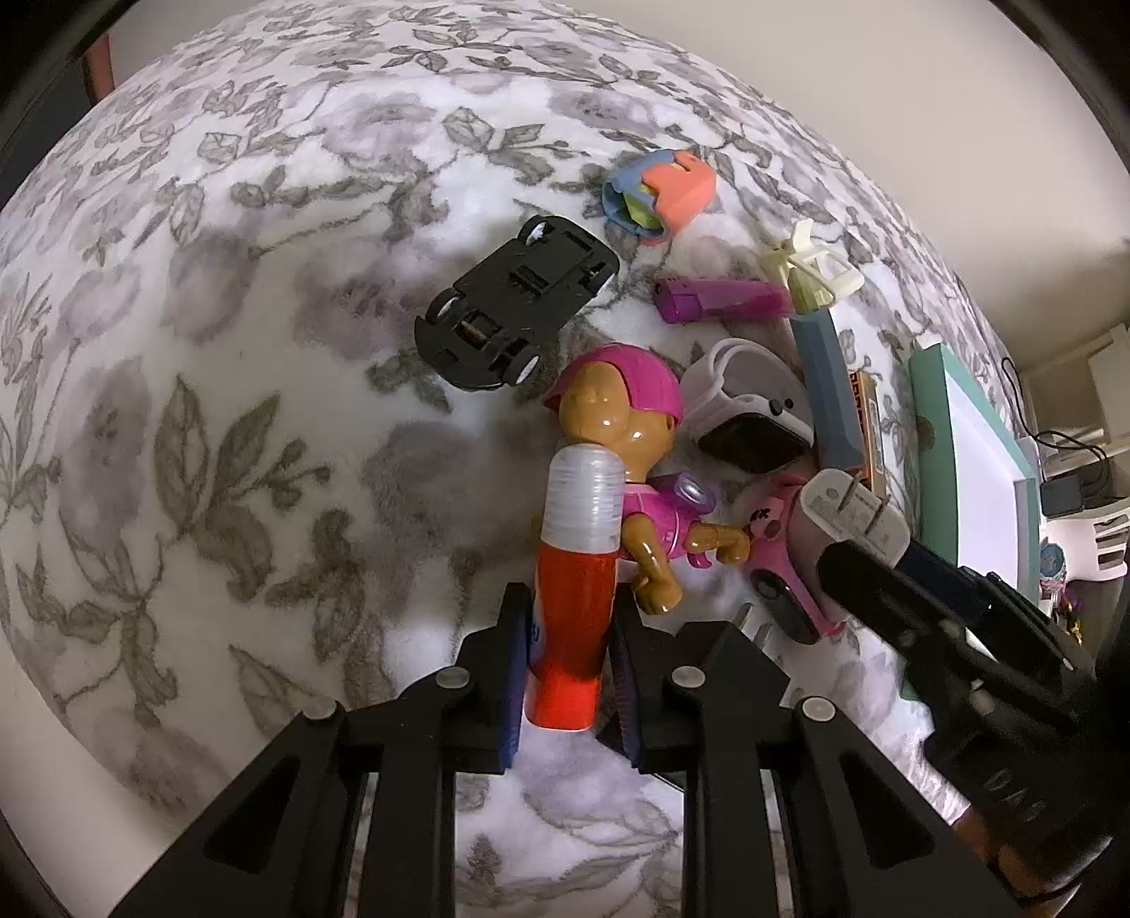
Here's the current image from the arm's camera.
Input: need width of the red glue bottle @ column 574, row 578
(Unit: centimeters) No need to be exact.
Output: 2 cm
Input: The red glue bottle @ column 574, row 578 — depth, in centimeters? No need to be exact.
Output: 10 cm
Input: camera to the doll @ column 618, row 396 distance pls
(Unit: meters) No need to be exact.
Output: 0.11 m
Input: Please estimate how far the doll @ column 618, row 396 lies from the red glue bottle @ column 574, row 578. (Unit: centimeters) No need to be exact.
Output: 5 cm
